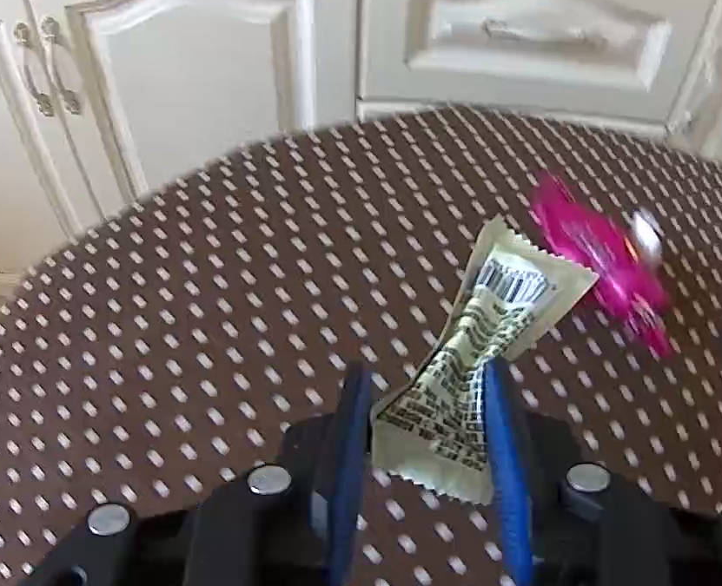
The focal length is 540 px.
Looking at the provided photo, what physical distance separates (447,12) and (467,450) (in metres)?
0.506

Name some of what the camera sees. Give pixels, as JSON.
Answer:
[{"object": "pale green wrapper", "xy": [472, 358]}]

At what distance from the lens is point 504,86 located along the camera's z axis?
57.4 cm

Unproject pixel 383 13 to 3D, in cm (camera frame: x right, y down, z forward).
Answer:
(1.8, -29.3, 50.9)

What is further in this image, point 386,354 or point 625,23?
point 625,23

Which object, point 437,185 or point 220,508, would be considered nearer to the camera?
point 220,508

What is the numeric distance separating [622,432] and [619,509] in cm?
11.6

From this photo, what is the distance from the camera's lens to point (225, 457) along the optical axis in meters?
0.170

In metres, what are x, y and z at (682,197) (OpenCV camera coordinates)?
(0.172, -0.049, 0.246)

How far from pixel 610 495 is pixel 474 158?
0.706 ft

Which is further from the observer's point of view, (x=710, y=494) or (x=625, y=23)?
(x=625, y=23)

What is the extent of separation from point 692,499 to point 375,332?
0.134m

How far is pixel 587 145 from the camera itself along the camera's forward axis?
0.273 metres

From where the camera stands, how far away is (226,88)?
1.957 ft

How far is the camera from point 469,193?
0.811 feet

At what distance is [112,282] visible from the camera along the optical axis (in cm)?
21.8

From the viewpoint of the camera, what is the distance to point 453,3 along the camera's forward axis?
49.4 cm

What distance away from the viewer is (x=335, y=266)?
222 millimetres
